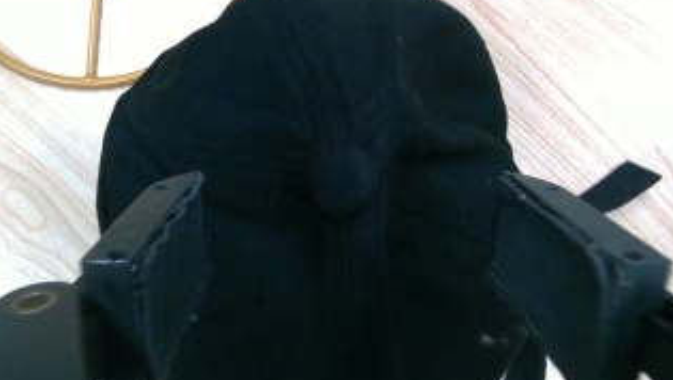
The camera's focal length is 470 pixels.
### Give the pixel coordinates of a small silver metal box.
I don't see any small silver metal box in this image.

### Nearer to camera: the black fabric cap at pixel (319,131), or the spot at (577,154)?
the black fabric cap at pixel (319,131)

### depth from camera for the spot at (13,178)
20.3 centimetres

